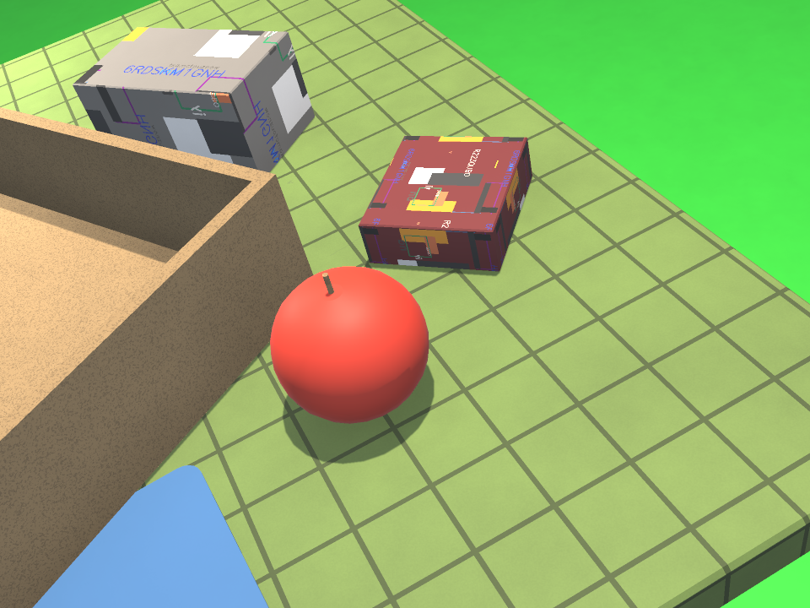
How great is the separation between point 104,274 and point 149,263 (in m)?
0.028

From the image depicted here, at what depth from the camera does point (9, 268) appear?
1.786ft

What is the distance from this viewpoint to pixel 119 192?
1.678ft

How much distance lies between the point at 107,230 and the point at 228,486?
22.4 centimetres

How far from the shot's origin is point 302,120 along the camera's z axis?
593 mm

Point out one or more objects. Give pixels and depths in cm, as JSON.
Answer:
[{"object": "box", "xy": [202, 93], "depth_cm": 52.9}]

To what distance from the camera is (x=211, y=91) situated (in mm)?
527

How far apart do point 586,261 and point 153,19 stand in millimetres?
500

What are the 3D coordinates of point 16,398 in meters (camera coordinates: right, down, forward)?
(-0.199, 0.048, 0.460)

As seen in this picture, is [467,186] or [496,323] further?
[467,186]

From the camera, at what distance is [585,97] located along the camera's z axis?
172.1cm

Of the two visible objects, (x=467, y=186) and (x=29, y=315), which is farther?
(x=29, y=315)

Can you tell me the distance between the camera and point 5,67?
2.519 ft

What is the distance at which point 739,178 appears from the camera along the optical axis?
1465 mm

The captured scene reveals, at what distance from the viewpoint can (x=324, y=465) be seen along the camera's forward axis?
1.298ft

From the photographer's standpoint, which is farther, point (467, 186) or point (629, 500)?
point (467, 186)

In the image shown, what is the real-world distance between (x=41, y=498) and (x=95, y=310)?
0.158 m

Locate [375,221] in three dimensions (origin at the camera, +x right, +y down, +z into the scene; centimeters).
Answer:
(-1.6, -4.3, 46.6)
